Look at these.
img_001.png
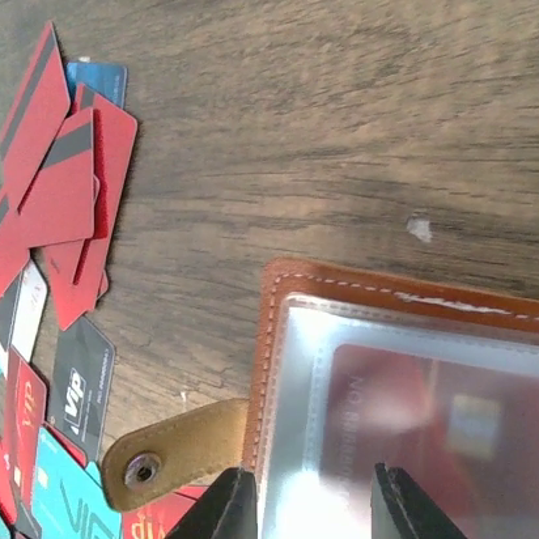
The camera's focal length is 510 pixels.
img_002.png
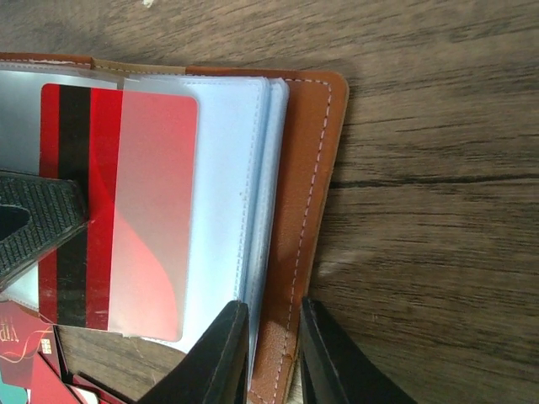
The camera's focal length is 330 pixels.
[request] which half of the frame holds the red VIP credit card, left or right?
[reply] left
